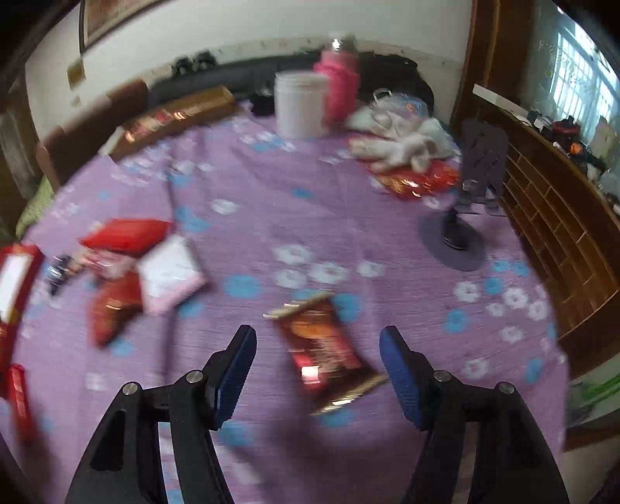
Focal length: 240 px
1. Can you tell me whether pixel (221, 292) or pixel (305, 124) is closer to the camera?
pixel (221, 292)
2. Which object has the greater depth, pixel (273, 382) or pixel (199, 194)?
pixel (199, 194)
3. What is the distance between the camera and pixel (128, 371) (centimeters)?
12.8 centimetres
